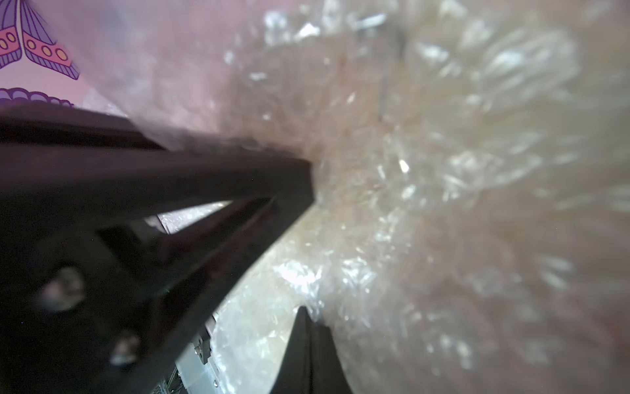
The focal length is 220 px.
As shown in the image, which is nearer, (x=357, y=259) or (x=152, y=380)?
(x=152, y=380)

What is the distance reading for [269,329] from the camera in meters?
0.114

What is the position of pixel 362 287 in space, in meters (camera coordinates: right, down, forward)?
(0.018, 0.031, 0.077)

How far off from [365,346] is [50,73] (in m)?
0.632

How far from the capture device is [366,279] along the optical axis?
76 mm

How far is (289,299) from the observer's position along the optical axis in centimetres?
10.1

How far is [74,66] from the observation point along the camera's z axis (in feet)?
1.358

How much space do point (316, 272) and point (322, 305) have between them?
1.2cm

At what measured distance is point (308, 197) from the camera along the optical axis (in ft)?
0.251

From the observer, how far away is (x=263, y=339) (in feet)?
0.390

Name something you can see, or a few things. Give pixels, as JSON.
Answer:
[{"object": "bubble wrap", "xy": [426, 204]}]

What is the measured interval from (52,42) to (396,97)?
0.614 meters

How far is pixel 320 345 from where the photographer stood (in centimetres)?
7.1

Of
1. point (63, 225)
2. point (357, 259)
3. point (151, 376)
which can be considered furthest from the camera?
point (357, 259)

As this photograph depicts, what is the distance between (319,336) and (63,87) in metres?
0.621

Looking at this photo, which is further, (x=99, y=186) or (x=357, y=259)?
(x=357, y=259)

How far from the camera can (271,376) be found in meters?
0.119

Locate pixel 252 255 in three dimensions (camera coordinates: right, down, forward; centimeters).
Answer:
(-1.8, 1.8, 6.8)
